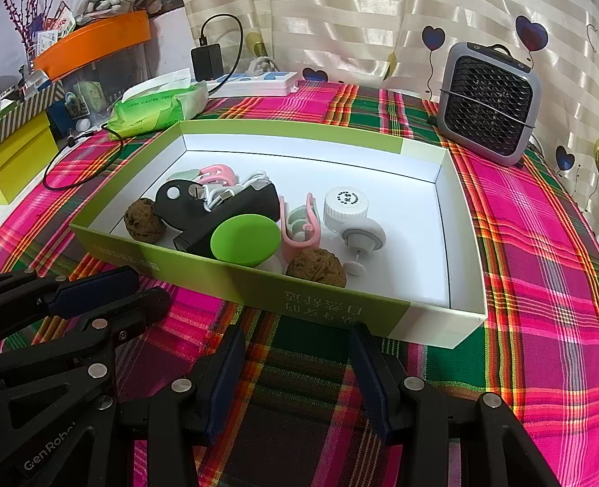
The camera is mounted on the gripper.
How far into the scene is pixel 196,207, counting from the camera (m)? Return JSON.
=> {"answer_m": 0.16}
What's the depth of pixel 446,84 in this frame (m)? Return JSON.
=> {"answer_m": 0.25}
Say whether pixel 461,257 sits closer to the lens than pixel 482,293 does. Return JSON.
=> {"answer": false}
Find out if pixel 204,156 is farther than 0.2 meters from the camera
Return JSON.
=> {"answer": true}
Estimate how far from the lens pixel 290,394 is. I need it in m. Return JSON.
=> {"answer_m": 0.11}
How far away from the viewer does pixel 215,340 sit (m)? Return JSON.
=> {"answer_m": 0.12}
